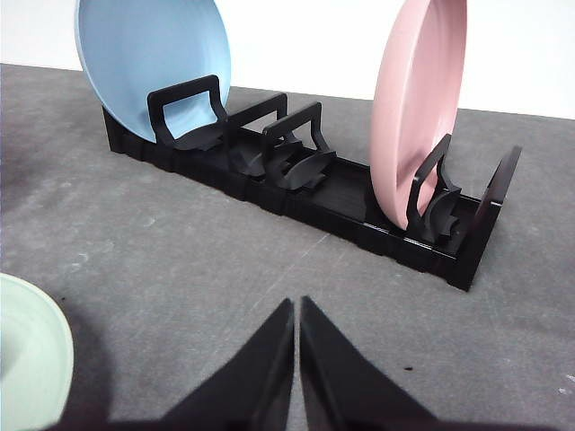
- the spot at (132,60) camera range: 42.9 centimeters
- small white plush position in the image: no small white plush visible
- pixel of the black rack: (341,202)
